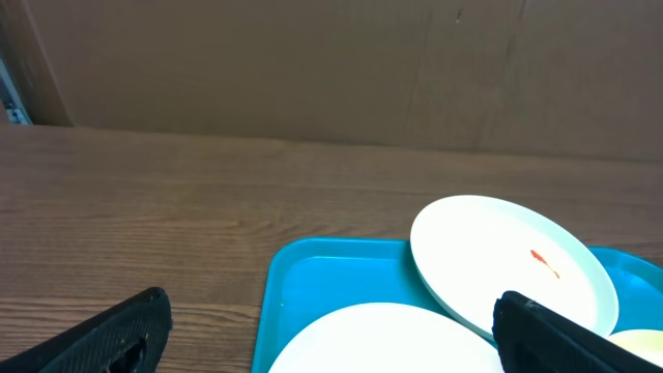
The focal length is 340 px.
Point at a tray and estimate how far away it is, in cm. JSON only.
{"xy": [310, 280], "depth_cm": 31.9}
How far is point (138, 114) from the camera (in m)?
0.617
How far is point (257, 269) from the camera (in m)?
0.330
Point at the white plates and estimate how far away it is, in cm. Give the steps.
Pixel: (383, 342)
Endpoints: (293, 337), (482, 337)
Apparent span = 482 - 293 = 189 px
Real span ≈ 14.1 cm
Distance = focal length · real span / apparent span = 340 · 14.1 / 189 = 25.4 cm
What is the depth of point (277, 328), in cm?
27.0
